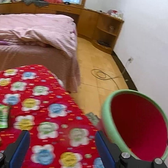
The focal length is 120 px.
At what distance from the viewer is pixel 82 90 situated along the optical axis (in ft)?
4.088

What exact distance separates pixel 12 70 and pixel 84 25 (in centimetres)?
277.4

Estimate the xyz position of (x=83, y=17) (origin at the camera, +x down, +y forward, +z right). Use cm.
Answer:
(-162.8, 260.0, 4.1)

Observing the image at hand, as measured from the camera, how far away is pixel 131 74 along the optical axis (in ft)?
5.234

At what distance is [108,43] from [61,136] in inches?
105.11

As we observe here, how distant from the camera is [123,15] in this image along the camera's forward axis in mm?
2058

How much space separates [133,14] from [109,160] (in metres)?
2.238

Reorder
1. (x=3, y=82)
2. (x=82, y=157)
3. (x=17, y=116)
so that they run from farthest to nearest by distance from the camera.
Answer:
(x=3, y=82)
(x=17, y=116)
(x=82, y=157)

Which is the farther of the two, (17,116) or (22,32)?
(22,32)

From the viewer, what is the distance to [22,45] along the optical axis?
0.720 meters

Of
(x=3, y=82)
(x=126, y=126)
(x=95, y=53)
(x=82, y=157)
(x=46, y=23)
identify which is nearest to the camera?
(x=82, y=157)

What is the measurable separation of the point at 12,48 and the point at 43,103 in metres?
0.675

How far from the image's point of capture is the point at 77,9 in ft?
8.391

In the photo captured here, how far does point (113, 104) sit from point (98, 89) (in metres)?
0.996

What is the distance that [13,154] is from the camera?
6.2 cm

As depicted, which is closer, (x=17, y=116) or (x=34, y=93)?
(x=17, y=116)

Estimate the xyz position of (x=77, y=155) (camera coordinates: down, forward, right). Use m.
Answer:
(0.119, 0.177, -0.008)

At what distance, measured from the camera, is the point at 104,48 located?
2.456 meters

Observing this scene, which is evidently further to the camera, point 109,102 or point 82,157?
point 109,102

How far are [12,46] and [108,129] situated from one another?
809mm

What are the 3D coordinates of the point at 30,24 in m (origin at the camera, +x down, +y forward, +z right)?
(-0.659, 1.063, -0.526)

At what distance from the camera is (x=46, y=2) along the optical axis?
94.11 inches

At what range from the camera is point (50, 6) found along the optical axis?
2.439 metres
